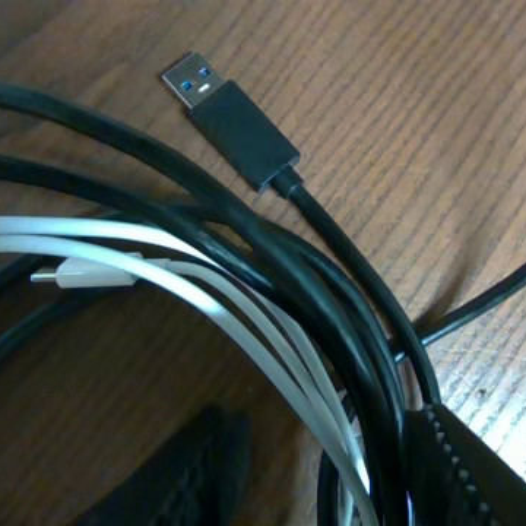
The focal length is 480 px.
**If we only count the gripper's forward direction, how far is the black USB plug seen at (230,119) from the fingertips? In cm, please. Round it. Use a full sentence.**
The fingertips would draw level with the black USB plug seen at (230,119) after a forward move of 6cm.

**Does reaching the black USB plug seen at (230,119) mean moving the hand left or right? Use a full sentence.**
The side of the gripper that the black USB plug seen at (230,119) is on is the left.

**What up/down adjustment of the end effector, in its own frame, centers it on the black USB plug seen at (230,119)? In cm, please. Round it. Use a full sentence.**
The up/down move of the end effector in its own frame that lines it up with the black USB plug seen at (230,119) is 5cm up.

